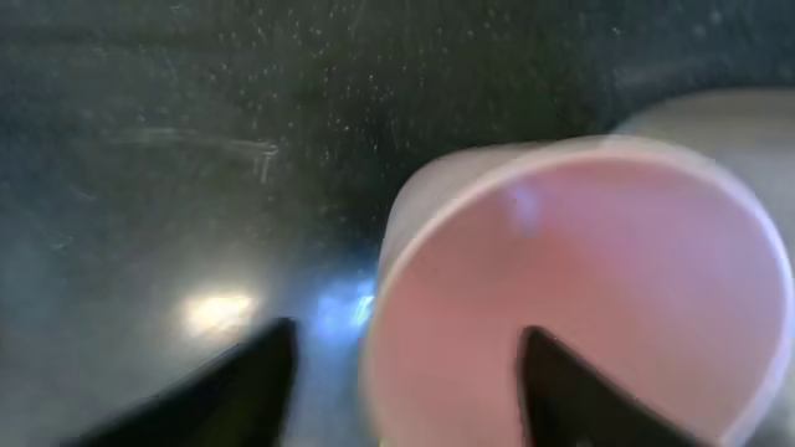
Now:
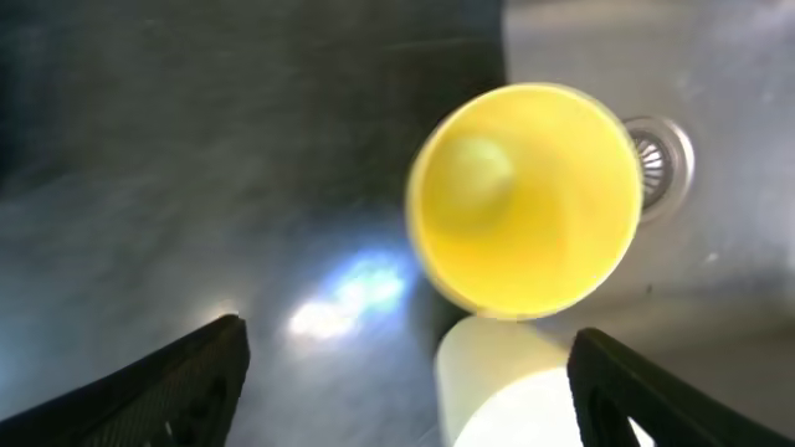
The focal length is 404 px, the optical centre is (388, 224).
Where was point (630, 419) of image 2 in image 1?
on the gripper
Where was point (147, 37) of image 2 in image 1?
[53, 265]
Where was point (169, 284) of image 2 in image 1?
out of view
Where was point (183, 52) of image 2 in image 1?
[101, 286]
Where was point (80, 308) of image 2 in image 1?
out of view
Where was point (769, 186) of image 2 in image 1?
out of view
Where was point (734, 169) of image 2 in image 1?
out of view
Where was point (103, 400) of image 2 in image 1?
on the gripper
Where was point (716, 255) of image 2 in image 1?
out of view
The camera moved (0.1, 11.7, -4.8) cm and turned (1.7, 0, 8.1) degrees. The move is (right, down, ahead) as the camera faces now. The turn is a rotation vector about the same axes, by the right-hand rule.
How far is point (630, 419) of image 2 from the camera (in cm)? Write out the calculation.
In image 1: it moves with the camera, so can't triangulate
Depth ~ 7.4 cm
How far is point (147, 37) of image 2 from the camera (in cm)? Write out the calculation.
In image 1: (53, 265)
Lens distortion: small
Corrected for the turn = (53, 265) rotated by (-1.7, 0, -8.1) degrees = (61, 324)
Disparity in y = 324 - 37 = 287 px
Pixels from centre = 324 - 224 = 100 px
Depth = (focal length * move down - pixels from centre * move ahead) / disparity = (404 * 11.7 - 100 * (-4.8)) / 287 = (4726.8 - (-480)) / 287 = 5206.8 / 287 = 18.1 cm
